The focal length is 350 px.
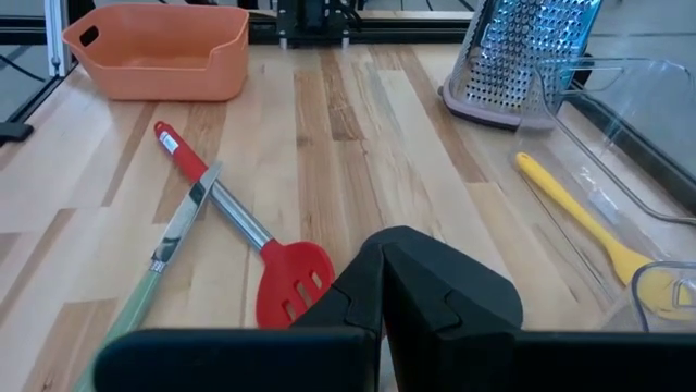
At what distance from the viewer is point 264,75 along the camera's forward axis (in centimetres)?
53.6

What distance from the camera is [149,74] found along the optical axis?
1.417 ft

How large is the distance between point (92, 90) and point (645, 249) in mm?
673

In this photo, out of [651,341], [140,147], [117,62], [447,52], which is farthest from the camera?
[447,52]

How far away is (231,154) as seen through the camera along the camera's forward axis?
1.303 ft

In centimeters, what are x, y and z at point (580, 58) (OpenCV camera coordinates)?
(25.5, -15.5, 38.6)

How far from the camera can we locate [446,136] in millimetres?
445

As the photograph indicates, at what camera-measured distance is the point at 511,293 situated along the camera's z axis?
0.28m

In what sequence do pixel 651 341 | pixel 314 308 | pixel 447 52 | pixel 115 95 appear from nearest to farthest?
1. pixel 651 341
2. pixel 314 308
3. pixel 115 95
4. pixel 447 52

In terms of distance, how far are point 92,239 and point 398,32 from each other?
1.891 ft

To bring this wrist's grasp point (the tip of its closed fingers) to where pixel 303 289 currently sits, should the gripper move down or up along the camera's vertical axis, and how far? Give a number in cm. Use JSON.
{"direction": "down", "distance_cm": 4.9}

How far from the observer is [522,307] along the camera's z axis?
272 millimetres

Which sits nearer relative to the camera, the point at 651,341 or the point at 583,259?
the point at 651,341

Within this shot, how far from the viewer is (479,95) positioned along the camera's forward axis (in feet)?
1.50

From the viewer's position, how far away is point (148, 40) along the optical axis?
0.52 m

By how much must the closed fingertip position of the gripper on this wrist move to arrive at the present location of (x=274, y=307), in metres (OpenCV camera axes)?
(-0.065, 0.061, 0.151)

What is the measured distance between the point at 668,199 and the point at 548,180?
0.436 ft

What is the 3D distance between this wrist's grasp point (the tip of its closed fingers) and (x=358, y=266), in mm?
27

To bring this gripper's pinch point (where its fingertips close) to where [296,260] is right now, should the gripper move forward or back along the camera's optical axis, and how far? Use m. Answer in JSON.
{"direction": "forward", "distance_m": 0.165}

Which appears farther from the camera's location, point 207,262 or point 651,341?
point 207,262

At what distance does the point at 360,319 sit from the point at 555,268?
30.9cm

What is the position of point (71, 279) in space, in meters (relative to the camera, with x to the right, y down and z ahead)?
(-0.218, 0.063, 0.276)

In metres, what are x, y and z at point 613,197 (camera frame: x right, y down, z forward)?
(0.286, -0.002, 0.379)

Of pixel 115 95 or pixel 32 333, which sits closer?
pixel 32 333

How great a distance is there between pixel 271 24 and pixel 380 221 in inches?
18.95

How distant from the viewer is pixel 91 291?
0.27 metres

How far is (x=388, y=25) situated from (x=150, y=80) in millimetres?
441
